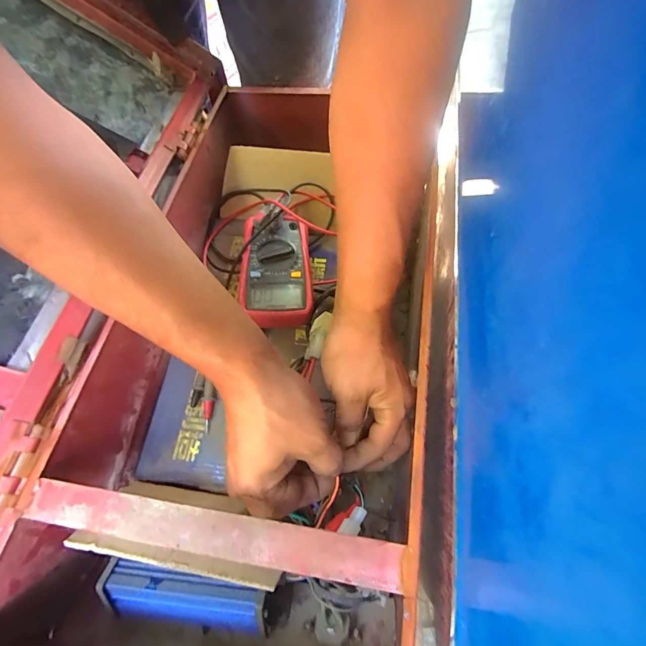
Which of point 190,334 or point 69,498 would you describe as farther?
point 69,498

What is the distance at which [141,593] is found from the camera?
0.304 metres

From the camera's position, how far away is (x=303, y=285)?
402 mm

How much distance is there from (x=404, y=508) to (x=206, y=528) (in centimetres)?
23.9

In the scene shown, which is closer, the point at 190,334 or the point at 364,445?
the point at 190,334

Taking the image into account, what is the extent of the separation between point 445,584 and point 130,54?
0.601 metres

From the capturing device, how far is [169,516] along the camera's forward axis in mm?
255

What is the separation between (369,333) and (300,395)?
0.075m

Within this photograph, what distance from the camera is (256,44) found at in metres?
0.447

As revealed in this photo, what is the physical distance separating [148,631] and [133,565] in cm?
5.2

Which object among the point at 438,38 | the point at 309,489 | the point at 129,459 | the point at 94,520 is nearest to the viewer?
the point at 438,38

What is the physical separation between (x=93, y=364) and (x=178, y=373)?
99 millimetres

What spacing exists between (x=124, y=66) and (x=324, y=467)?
494 millimetres

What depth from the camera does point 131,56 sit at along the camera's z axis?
1.477 feet

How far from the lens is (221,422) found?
386mm

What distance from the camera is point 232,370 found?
0.253 metres

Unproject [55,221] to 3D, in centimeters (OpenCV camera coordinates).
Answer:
(-14.7, -5.6, 21.4)

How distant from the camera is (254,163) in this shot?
466 mm

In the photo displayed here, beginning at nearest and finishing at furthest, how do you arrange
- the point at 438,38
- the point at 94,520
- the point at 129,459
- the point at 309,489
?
the point at 438,38
the point at 94,520
the point at 309,489
the point at 129,459

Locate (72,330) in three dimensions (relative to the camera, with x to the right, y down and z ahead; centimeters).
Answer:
(-20.2, 0.6, 31.6)

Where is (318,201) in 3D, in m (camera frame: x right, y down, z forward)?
(-0.004, -0.147, 0.456)

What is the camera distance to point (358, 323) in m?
0.299

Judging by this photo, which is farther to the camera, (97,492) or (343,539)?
(97,492)
